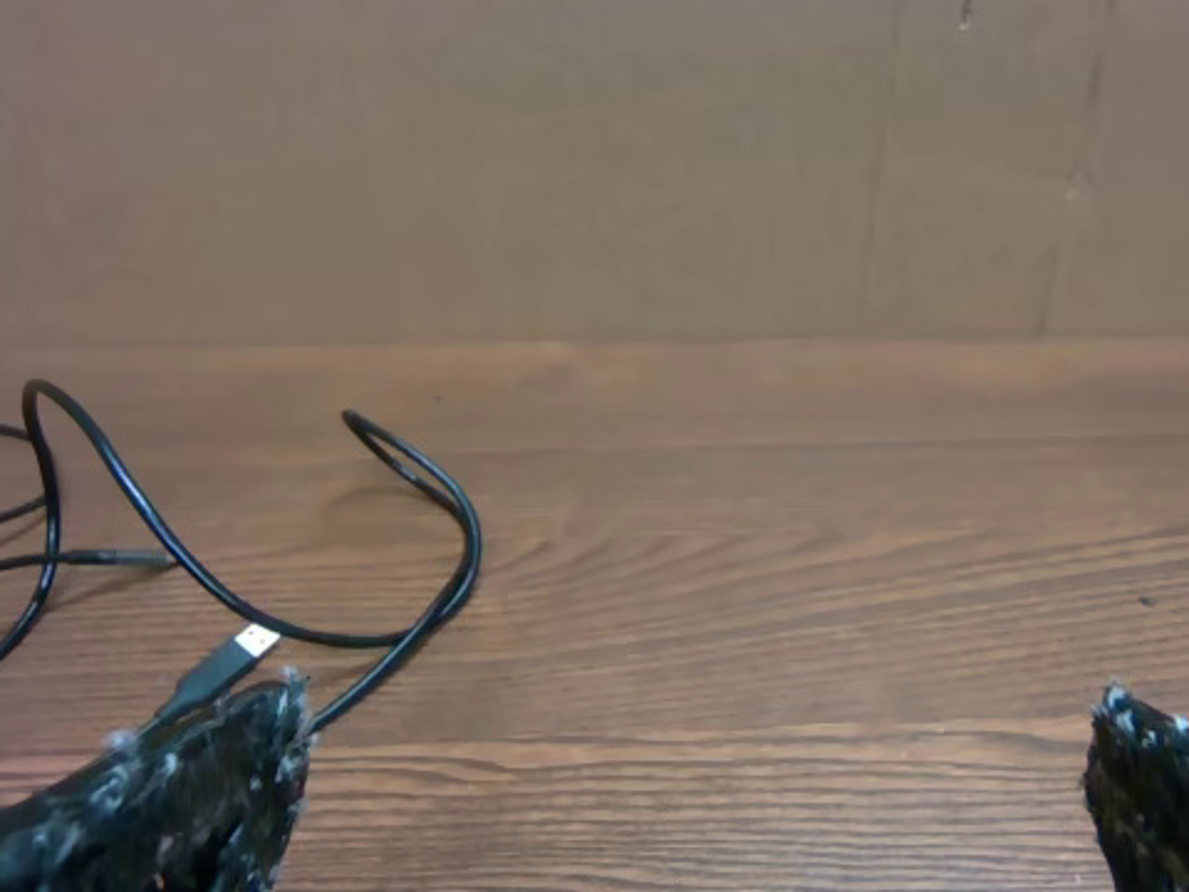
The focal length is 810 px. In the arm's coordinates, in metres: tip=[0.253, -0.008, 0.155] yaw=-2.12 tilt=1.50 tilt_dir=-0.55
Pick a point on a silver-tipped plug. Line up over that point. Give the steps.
Silver-tipped plug: at (253, 642)
Where the gripper would land: below the picture
Error right in the picture ≈ -0.183 m
Error up in the picture ≈ 0.179 m
Picture right, in the arm's axes = (cos(yaw), sin(yaw)) = (cos(-2.12), sin(-2.12)) = (-0.522, -0.853)
Picture up, in the arm's axes = (-sin(yaw), cos(yaw)) = (0.853, -0.522)
Move = error right × picture right + error up × picture up = -0.183 × (-0.522, -0.853) + 0.179 × (0.853, -0.522) = (0.248, 0.063) m
Target = tip + move = (0.253, -0.008) + (0.248, 0.063) = (0.501, 0.055) m
Length of the move = √(0.248² + 0.063²) = 0.256 m
Already lined up (within 0.02 m)? 0.256 ≥ 0.02, so no
